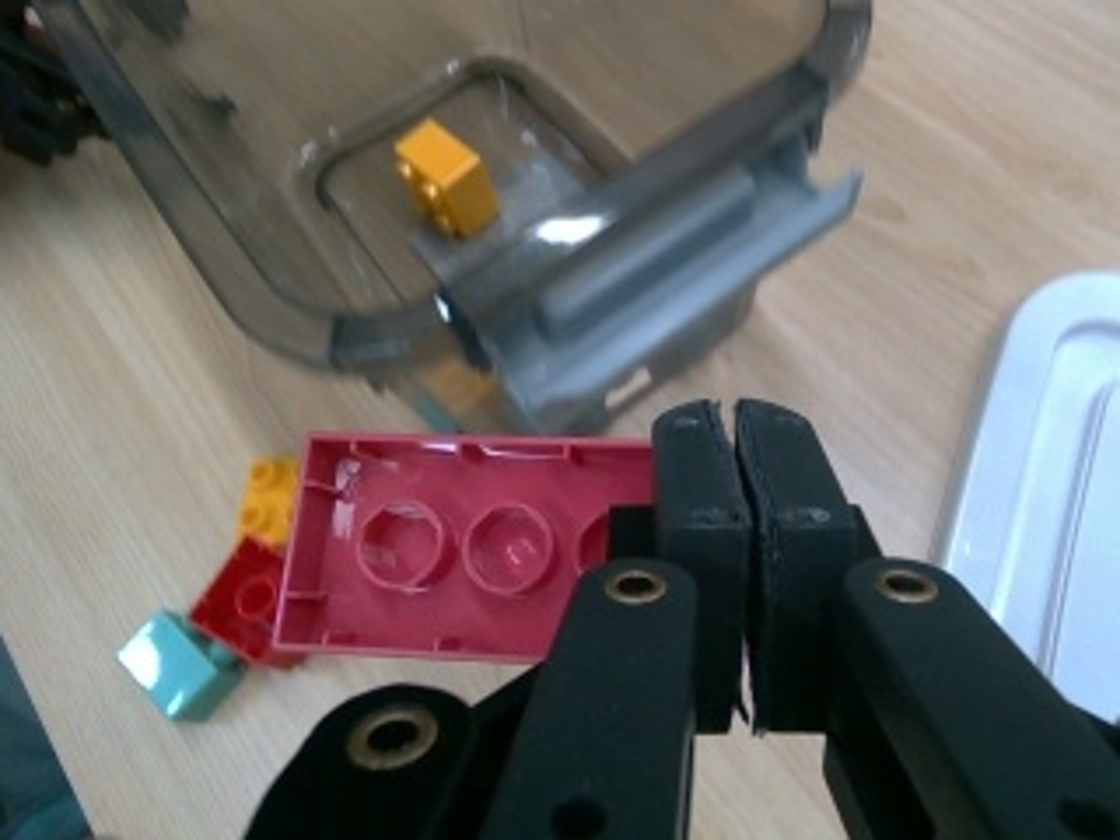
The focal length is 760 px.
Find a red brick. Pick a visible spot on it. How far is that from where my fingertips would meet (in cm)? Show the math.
Where the fingertips would meet: at (723, 463), depth ~ 11.2 cm
Red brick: at (453, 547), depth ~ 10.9 cm
Ahead = object depth - fingertip depth = 10.9 - 11.2 = -0.3 cm
Right of the fingertips ~ -3.9 cm
Down from the fingertips ~ 1.2 cm
Distance = sqrt(ahead**2 + right**2 + down**2) = sqrt((-0.3)**2 + (-3.9)**2 + 1.2**2) = 4.1 cm
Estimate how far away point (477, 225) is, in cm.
30.7
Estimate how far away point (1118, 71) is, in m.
0.327
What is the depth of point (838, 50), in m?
0.168
